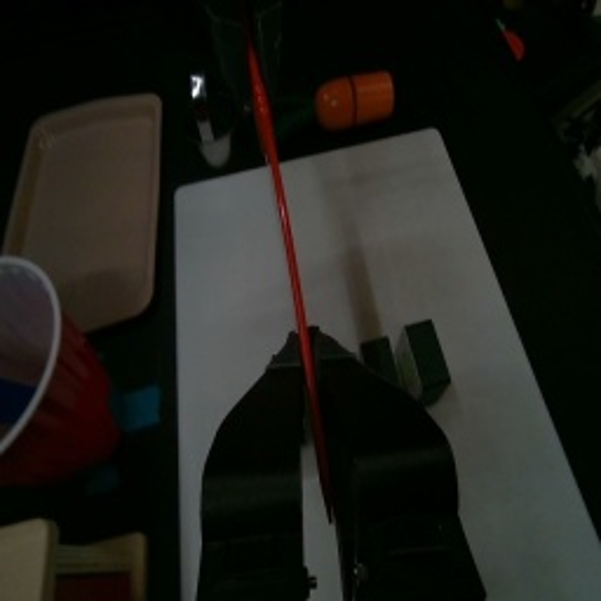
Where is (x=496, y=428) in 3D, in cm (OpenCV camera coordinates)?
(14.0, 6.7, 26.0)

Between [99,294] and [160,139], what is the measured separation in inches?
5.09

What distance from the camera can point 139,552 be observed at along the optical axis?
239 mm

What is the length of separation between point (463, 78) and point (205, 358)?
1.071ft

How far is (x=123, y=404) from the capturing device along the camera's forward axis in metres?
0.276

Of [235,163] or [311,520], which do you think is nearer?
[311,520]

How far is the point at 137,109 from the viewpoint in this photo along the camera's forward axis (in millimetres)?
369

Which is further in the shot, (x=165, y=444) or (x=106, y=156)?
(x=106, y=156)

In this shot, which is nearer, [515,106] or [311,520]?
[311,520]

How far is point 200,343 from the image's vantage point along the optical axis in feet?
0.950

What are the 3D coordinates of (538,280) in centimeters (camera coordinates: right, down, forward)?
(19.6, -1.4, 30.0)

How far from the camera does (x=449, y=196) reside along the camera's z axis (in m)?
0.327

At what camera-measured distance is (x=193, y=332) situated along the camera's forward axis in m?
0.293

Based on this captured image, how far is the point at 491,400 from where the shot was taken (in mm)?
267

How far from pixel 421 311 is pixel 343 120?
0.491ft

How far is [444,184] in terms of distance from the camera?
0.331 m

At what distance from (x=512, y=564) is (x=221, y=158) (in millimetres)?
329

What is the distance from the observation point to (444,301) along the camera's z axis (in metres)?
0.295

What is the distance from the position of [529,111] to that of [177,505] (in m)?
0.408

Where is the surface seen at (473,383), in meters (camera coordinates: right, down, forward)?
(0.128, 0.045, 0.272)

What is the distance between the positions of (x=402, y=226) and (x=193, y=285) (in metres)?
0.182
